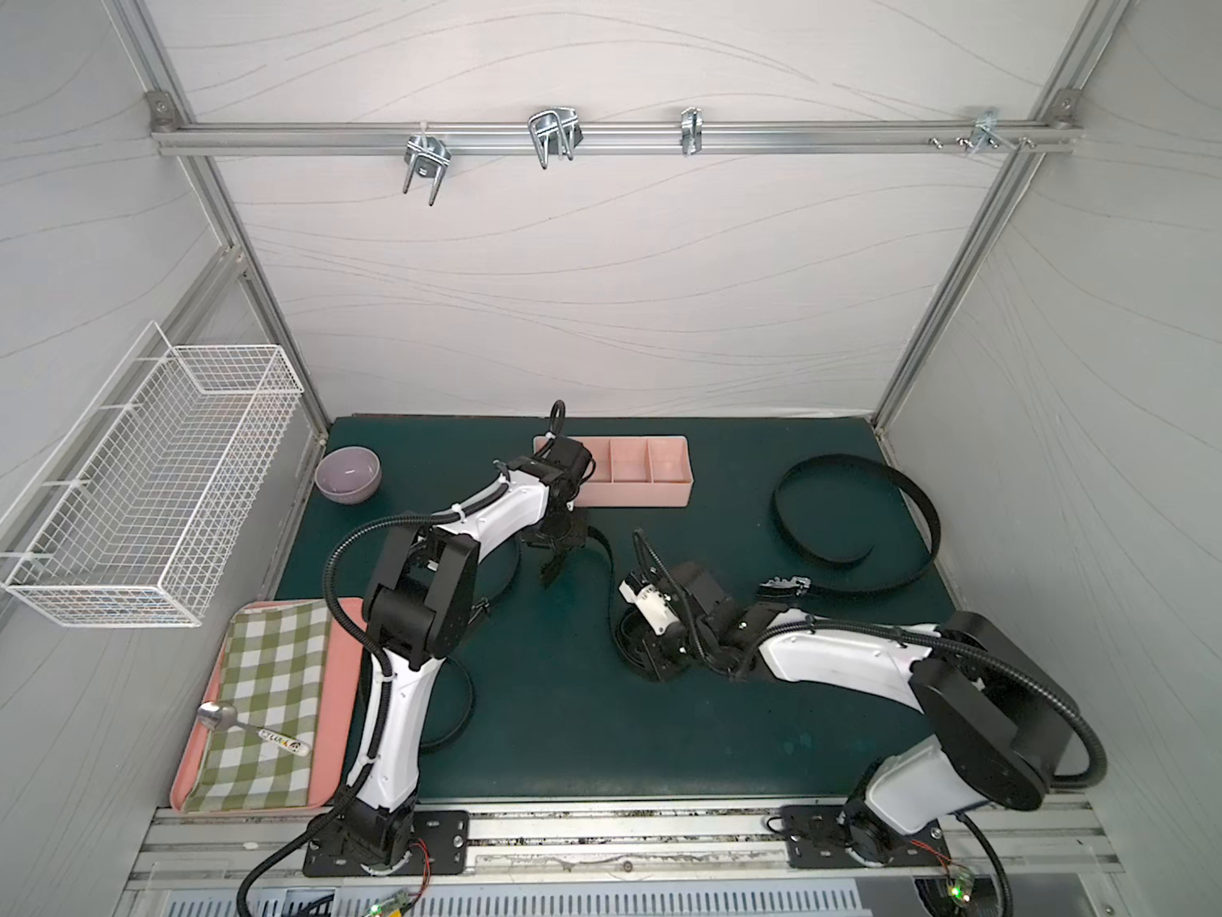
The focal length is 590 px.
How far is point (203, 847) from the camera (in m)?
0.759
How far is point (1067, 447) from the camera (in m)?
0.816
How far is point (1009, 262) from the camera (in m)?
0.922
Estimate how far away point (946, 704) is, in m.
0.452
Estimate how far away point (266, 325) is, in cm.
104.5
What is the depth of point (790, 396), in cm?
123.5
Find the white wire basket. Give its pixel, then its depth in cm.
(140, 515), 69.4 cm
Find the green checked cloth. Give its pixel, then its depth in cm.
(274, 664), 89.5 cm
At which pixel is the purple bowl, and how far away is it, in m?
(348, 473), 1.102 m
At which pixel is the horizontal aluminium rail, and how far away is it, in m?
(168, 137), 0.782 m
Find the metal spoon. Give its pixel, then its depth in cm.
(212, 715), 82.8 cm
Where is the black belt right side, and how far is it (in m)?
(791, 586), 0.956 m
